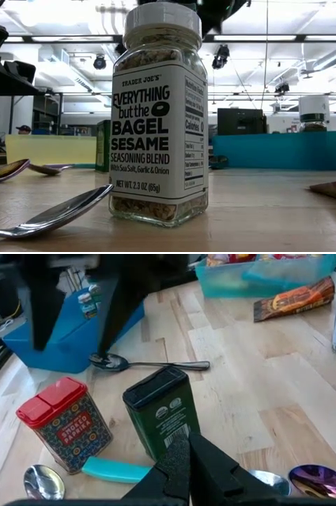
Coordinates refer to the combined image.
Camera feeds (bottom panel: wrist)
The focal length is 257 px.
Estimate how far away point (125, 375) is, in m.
0.410
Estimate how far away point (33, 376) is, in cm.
47.8
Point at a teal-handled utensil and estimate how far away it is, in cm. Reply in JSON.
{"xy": [118, 469], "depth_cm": 25.3}
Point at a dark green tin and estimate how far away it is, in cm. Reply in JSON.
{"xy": [164, 411], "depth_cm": 22.5}
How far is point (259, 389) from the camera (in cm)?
31.1
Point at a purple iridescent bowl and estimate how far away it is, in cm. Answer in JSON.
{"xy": [319, 481], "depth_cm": 19.5}
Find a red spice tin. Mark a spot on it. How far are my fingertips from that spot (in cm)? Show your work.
Where the fingertips would meet: at (186, 444), depth ≈ 11.0 cm
Red spice tin: at (65, 424), depth ≈ 25.1 cm
Forward = object depth − fingertip depth = 25.1 − 11.0 = 14.1 cm
Right of the fingertips ≈ -10.5 cm
Down from the fingertips ≈ 0.5 cm
Total distance = √(forward² + right² + down²) = √(14.1² + (-10.5)² + 0.5²) = 17.6 cm
